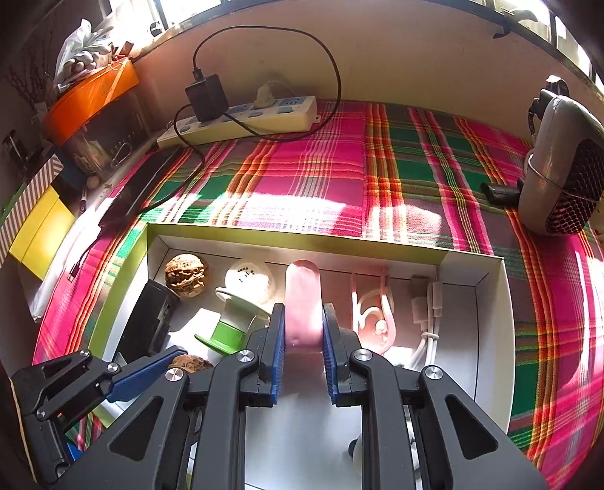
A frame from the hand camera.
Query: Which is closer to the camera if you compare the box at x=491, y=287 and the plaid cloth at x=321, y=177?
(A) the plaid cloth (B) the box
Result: (B)
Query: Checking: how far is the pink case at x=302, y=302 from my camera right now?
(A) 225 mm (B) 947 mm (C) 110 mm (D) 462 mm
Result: (C)
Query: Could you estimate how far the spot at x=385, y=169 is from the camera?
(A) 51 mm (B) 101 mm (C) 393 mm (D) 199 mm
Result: (D)
